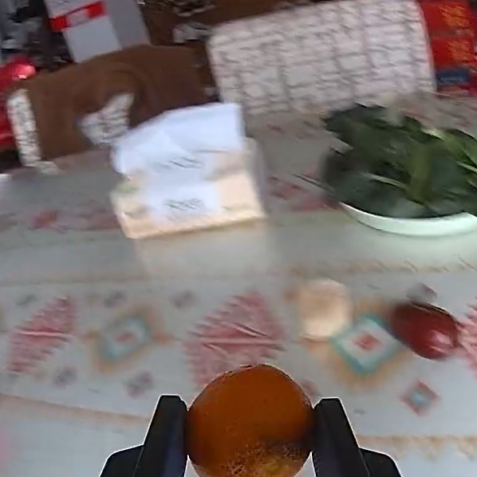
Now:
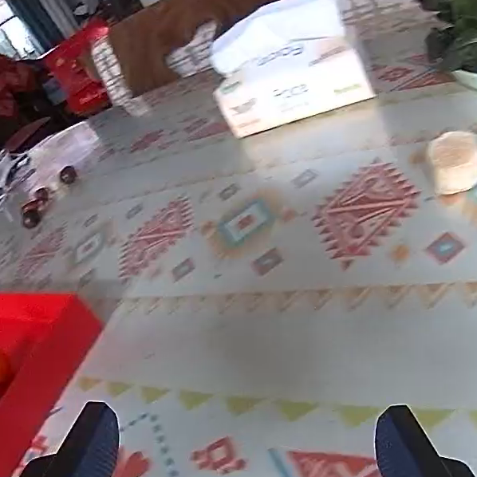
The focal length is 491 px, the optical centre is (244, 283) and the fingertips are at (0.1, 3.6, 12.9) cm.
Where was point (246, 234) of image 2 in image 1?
[124, 351]
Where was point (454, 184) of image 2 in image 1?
[318, 331]
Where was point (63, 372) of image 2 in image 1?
out of view
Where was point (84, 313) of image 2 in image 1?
out of view
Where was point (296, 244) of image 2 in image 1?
[166, 370]
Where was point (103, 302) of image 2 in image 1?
out of view
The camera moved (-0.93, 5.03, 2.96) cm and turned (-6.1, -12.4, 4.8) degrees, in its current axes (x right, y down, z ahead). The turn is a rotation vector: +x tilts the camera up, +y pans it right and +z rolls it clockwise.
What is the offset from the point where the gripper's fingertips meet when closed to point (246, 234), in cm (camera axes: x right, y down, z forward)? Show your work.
In image 1: (124, 351)
Lens distortion: small
Corrected for the turn = (124, 351) rotated by (6.1, 12.4, -4.8) degrees = (237, 302)
Shift in y = 302 - 234 = 68 px
Pixels from centre = 302 - 283 = 19 px
Depth = (focal length * move down - pixels from centre * move ahead) / shift = (491 * 5.03 - 19 * 2.96) / 68 = (2469.73 - 56.24) / 68 = 2413.49 / 68 = 35.5 cm
Right of the camera = (x - centre x) * depth / focal length = (246 - 244) * 35.5 / 491 = 0.1 cm
Down from the camera = (y - centre y) * depth / focal length = (234 - 283) * 35.5 / 491 = -3.5 cm
Offset = (right, down, depth) - fingertips = (0.1, -3.5, 35.5) - (0.1, 3.6, 12.9) = (0.0, -7.1, 22.6) cm
Is that point where the fingertips would close? no
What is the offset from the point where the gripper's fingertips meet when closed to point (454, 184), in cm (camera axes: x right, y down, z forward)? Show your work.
In image 1: (318, 331)
Lens distortion: too large to triangulate
Depth by eye ~ 26.8 cm
Right of the camera ~ 12.4 cm
Down from the camera ~ -5.9 cm
Offset = (right, down, depth) - fingertips = (12.4, -5.9, 26.8) - (0.1, 3.6, 12.9) = (12.3, -9.5, 13.9) cm
Is that point where the fingertips would close? no
